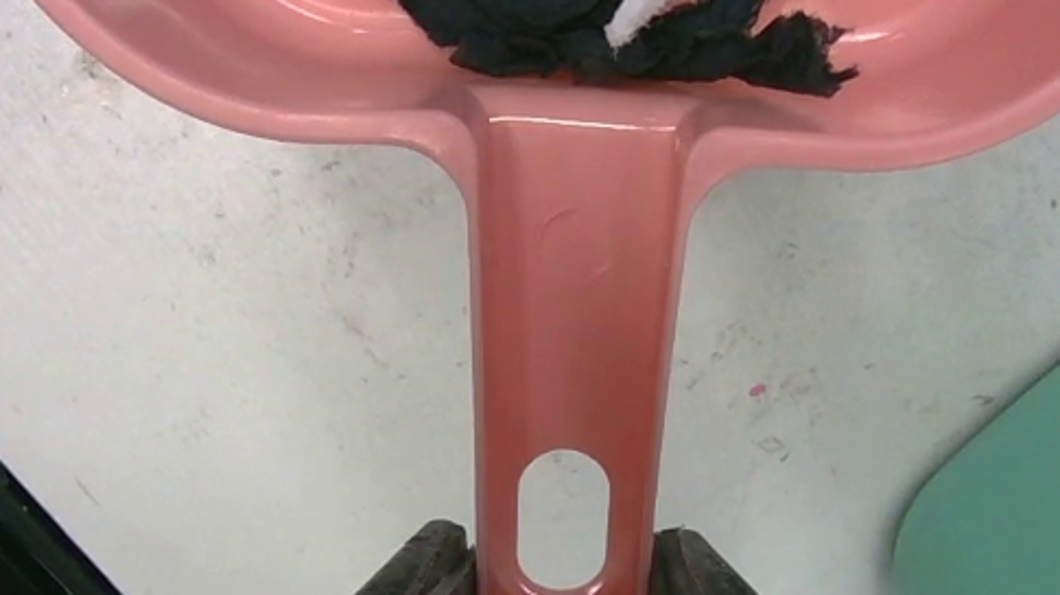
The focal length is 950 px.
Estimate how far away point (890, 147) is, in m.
0.108
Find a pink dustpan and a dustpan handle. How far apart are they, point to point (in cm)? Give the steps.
Pink dustpan: at (993, 1), depth: about 12.1 cm
Dustpan handle: at (575, 208), depth: about 11.3 cm
Offset in the image plane: about 6.1 cm
Depth offset = 12.1 - 11.3 = 0.8 cm
Distance = sqrt(offset in the image plane^2 + depth offset^2) = sqrt(6.1^2 + 0.8^2) = 6.2 cm
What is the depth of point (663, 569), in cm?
13.3
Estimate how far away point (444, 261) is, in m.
0.271
